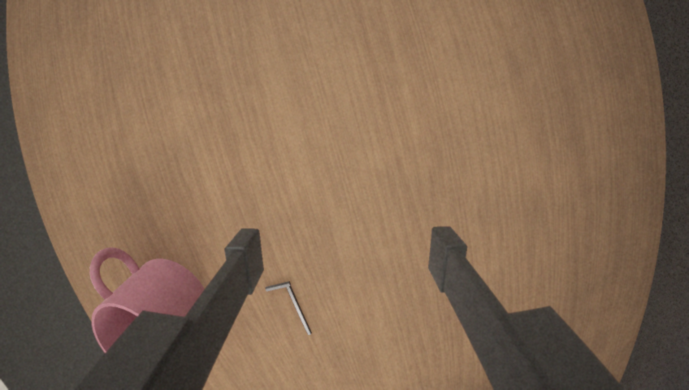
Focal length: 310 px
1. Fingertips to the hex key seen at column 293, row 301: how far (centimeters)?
18.3cm
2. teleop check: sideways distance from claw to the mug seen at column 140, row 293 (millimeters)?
170mm left
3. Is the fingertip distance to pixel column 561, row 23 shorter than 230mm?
nope
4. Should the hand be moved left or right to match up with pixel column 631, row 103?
right
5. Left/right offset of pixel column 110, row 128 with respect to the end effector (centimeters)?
22.6cm left
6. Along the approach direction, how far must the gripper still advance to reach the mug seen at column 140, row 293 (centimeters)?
7.2cm
